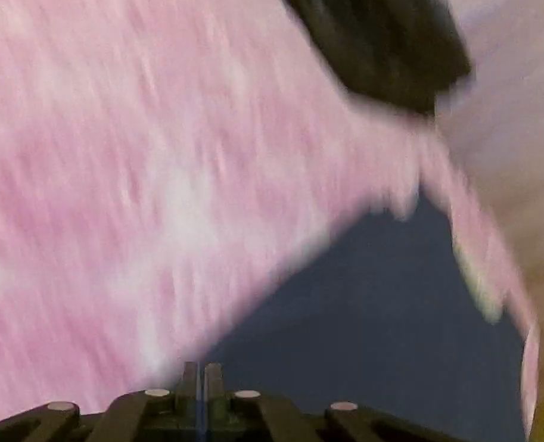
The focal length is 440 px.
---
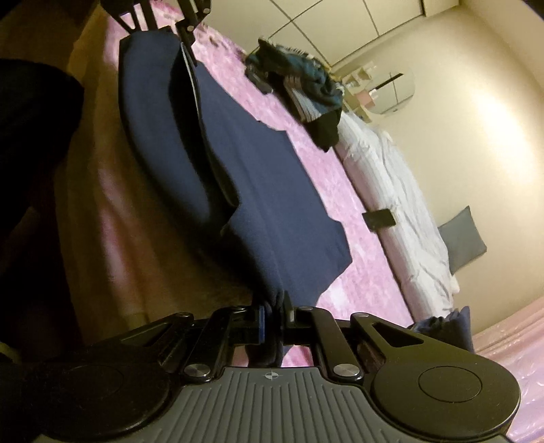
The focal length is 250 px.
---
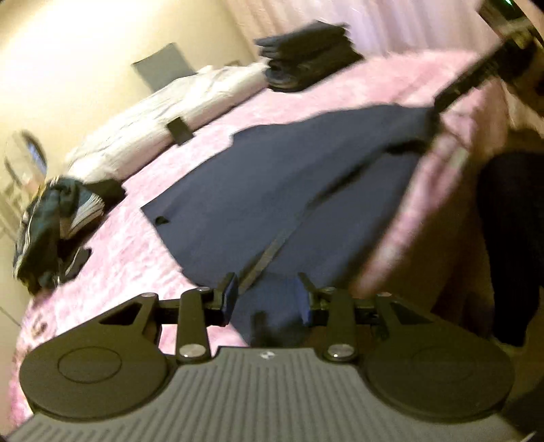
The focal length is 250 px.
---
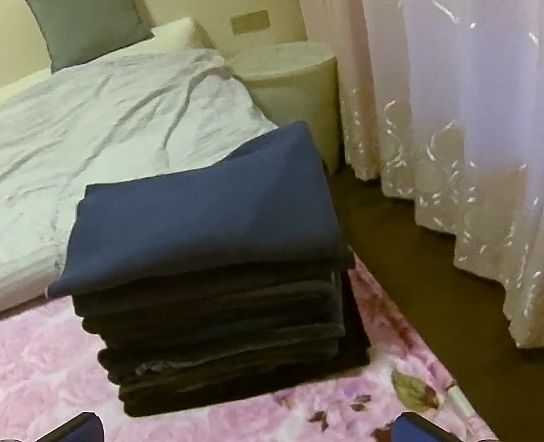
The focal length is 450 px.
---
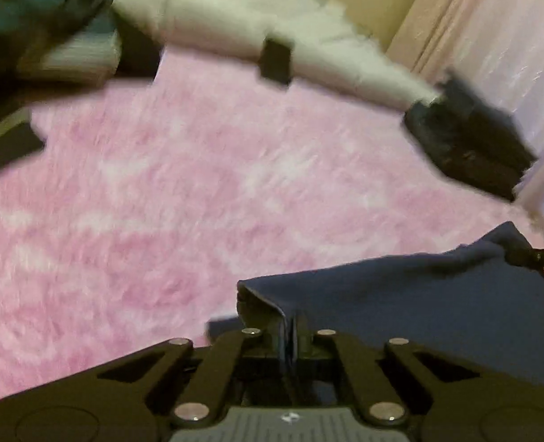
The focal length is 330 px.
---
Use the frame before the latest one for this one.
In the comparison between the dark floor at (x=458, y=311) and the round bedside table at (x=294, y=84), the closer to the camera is the dark floor.
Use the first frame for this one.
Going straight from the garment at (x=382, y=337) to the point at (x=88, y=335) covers 22 cm.
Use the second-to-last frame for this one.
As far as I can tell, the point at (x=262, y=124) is 102 cm from the camera.
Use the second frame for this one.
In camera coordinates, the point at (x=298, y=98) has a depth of 69 cm.
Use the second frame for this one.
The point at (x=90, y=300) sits 14 cm from the camera.
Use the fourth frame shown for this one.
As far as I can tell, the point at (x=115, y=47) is 152 cm from the camera.
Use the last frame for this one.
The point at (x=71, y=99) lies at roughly 35 cm from the camera.
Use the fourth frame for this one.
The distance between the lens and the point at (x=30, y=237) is 86 cm.
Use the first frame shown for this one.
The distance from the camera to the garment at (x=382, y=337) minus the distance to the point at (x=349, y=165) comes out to -16 cm.
